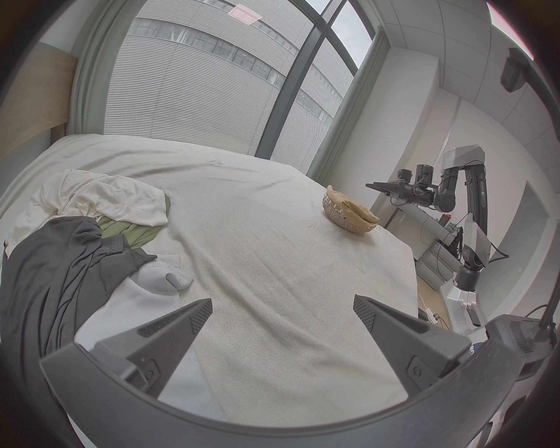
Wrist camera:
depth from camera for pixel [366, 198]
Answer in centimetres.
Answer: 181.0 cm
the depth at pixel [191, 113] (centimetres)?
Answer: 86.0 cm
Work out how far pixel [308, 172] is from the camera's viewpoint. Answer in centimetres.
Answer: 190.9 cm
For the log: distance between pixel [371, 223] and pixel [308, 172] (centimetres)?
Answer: 151.4 cm
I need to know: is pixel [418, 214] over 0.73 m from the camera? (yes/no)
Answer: yes
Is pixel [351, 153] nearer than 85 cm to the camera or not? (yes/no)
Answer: no
